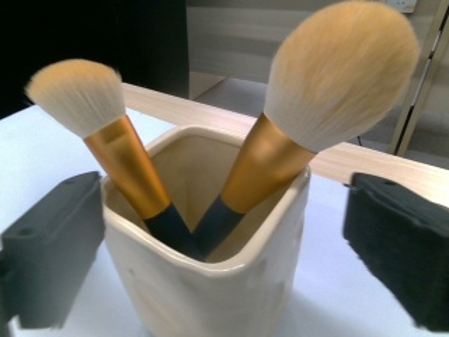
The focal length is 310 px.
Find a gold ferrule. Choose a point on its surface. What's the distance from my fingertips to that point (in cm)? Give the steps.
Where the fingertips would meet: pixel (220, 185), depth ≈ 11.2 cm
Gold ferrule: pixel (114, 143), depth ≈ 13.1 cm
Forward = object depth − fingertip depth = 13.1 − 11.2 = 1.9 cm
Right of the fingertips ≈ -4.4 cm
Down from the fingertips ≈ -1.7 cm
Distance = √(forward² + right² + down²) = √(1.9² + (-4.4)² + (-1.7)²) = 5.1 cm
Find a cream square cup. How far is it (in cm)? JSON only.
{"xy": [215, 298], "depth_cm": 11.0}
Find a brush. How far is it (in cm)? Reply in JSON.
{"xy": [345, 59], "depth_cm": 9.7}
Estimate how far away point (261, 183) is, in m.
0.133
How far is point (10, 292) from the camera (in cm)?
6.3
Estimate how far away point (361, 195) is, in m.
0.087
